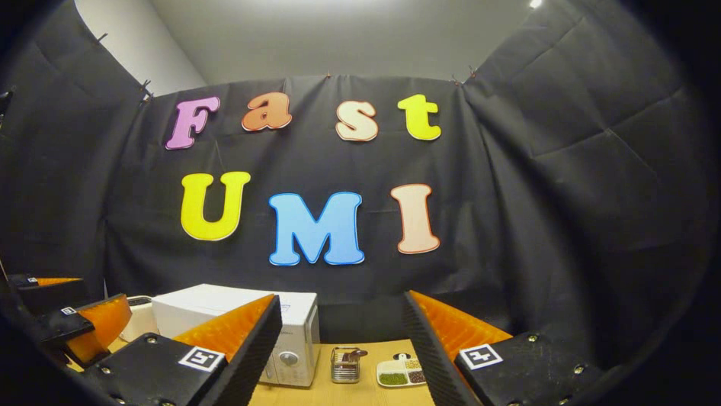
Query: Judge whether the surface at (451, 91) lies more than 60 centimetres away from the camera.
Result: yes
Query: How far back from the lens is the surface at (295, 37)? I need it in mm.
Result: Looks like 1887 millimetres.
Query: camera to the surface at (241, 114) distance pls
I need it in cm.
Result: About 99.5 centimetres from the camera.
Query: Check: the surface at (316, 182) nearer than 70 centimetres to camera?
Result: no
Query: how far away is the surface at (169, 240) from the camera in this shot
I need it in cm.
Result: Its depth is about 77.8 centimetres.
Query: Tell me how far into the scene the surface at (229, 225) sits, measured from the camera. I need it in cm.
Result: I'd say 83.6 centimetres.
